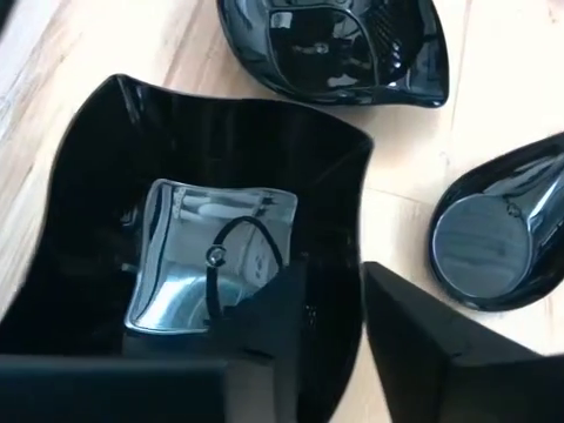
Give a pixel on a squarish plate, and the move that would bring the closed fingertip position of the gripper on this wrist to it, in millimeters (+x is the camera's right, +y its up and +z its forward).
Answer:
[158,201], offset (-58, 24, 24)

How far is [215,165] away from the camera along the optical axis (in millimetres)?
133

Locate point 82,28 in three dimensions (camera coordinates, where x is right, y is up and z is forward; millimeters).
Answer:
(-84, 77, 165)

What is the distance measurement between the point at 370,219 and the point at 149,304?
84mm

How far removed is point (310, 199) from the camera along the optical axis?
133 millimetres

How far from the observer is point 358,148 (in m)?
0.135

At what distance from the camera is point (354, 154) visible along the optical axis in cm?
13.4

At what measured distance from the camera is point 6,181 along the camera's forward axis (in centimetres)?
14.1

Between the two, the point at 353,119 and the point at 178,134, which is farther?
the point at 353,119

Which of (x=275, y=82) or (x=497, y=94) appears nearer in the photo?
(x=275, y=82)

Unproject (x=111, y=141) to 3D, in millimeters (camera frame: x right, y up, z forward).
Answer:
(-57, 23, 130)

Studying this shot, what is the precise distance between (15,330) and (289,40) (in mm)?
137

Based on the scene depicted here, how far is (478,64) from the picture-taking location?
175 mm

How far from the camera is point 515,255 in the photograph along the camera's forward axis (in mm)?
132

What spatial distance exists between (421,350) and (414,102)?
10.5 centimetres

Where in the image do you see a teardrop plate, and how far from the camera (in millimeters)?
(516, 235), 134 millimeters

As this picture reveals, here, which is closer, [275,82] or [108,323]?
[108,323]

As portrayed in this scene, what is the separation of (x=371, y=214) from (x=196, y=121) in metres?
0.073

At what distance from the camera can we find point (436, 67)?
0.147 metres
